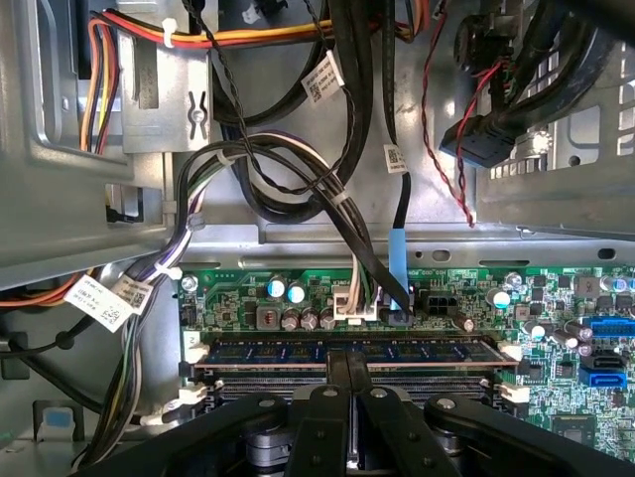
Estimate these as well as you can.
Prompt: how far away is the ram at pixel 281,353 from the camera in this shot
Response: 17.8 cm

Prompt: Identify whichever of the point at 228,161 and the point at 596,301 lies farther from the camera.
Response: The point at 596,301

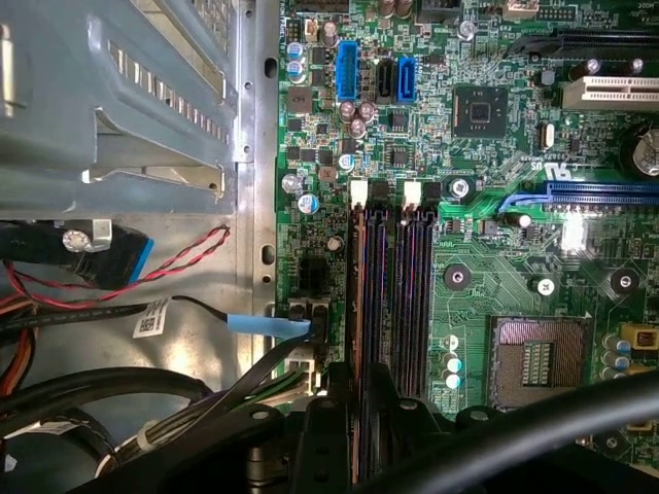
Prompt: how far away is the green motherboard at pixel 493,257 from the camera in this shot
Response: 17.9 cm

Prompt: Identify whichever of the point at 207,141 and the point at 293,265 lies farther from the camera.
Response: The point at 293,265

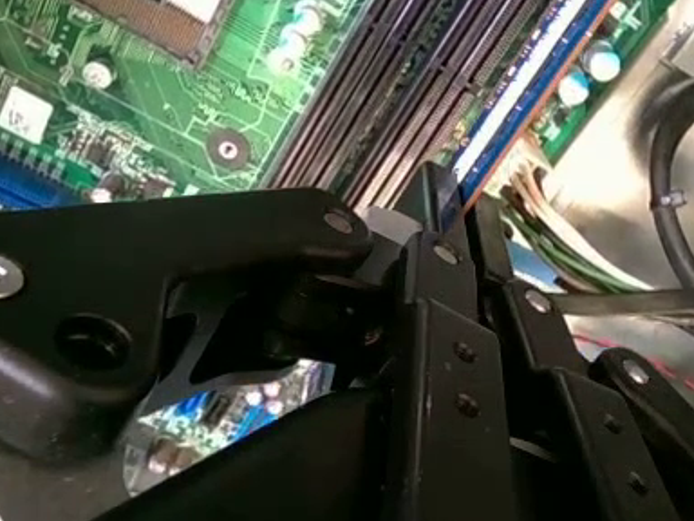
Prompt: how far away is the ram at pixel 550,60 from the camera in this shot
Response: 13.7 cm

Prompt: Identify whichever of the point at 570,346 and the motherboard at pixel 46,69 lies farther from the camera.
Response: The motherboard at pixel 46,69

